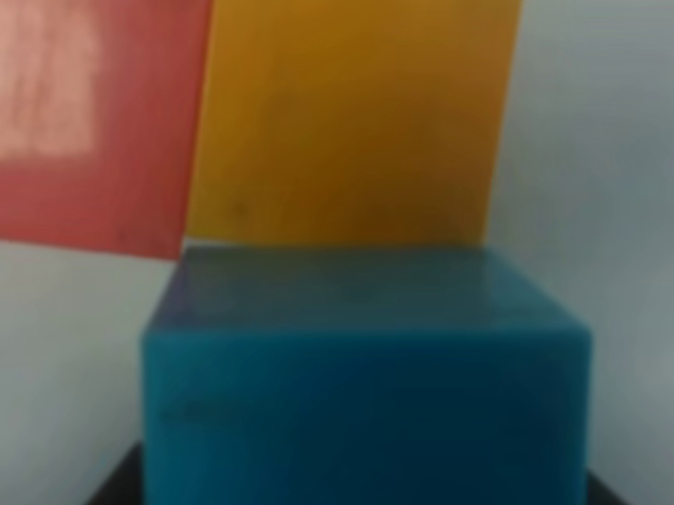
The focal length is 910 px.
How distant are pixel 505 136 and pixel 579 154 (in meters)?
0.015

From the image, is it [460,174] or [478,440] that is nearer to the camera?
[478,440]

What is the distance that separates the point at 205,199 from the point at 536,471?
5.3 centimetres

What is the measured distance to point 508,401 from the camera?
87 mm

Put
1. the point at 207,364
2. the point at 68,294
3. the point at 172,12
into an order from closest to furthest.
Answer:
the point at 207,364 → the point at 172,12 → the point at 68,294

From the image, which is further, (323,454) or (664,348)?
(664,348)

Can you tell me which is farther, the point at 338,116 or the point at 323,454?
the point at 338,116

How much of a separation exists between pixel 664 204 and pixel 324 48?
86 millimetres

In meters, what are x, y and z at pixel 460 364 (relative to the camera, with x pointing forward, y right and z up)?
(0.086, 0.012, -0.010)

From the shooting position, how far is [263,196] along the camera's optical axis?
0.383 feet

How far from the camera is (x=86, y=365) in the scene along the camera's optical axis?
0.155 metres

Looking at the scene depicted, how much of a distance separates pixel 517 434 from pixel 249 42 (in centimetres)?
5.9

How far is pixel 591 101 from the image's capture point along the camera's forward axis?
0.168 meters

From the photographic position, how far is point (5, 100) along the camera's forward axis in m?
0.111

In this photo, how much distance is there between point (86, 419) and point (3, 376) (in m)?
0.016

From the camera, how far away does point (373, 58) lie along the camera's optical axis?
0.118 m

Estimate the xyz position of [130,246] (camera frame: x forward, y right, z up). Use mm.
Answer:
(116, -27, 1)

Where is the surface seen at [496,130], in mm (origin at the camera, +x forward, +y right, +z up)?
(122, 21, 16)

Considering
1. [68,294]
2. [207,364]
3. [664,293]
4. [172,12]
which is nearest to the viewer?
[207,364]

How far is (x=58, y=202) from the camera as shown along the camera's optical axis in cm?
11.3

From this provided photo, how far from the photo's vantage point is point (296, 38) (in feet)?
0.379

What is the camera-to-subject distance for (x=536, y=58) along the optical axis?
16.5 cm

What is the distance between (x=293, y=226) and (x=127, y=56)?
1.18 inches
